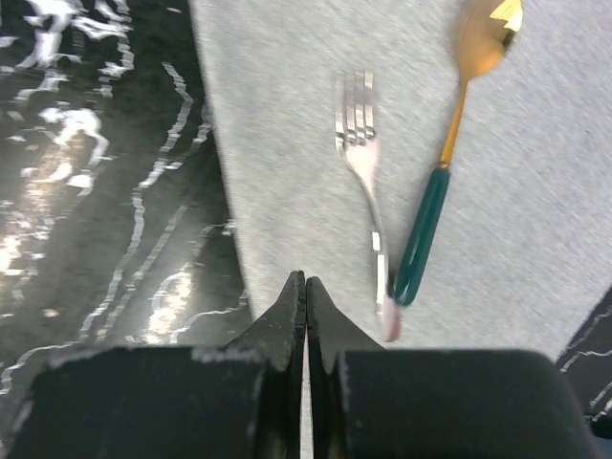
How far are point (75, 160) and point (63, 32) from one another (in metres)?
0.060

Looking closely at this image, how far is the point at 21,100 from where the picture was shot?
0.178m

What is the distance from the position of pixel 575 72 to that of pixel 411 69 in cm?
11.3

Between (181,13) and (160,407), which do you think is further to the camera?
(181,13)

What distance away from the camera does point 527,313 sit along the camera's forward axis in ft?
0.873

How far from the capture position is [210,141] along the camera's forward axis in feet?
0.657

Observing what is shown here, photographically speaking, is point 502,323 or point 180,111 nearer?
point 180,111

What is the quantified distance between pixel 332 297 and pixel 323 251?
1.18 inches

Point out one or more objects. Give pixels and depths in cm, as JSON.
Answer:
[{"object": "napkin", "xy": [277, 142], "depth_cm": 20.6}]

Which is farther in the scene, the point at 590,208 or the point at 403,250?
the point at 590,208

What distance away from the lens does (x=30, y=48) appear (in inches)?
6.89

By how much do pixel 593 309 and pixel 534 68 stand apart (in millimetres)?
183

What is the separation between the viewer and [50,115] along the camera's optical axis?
182 millimetres

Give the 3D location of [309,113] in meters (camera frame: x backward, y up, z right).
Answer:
(-0.206, 0.066, 0.000)

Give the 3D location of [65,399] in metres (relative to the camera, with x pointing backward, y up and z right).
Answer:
(-0.031, -0.014, -0.021)

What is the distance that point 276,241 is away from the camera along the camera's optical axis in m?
0.217

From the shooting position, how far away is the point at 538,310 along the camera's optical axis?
0.268 m

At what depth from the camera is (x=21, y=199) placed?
0.187 meters
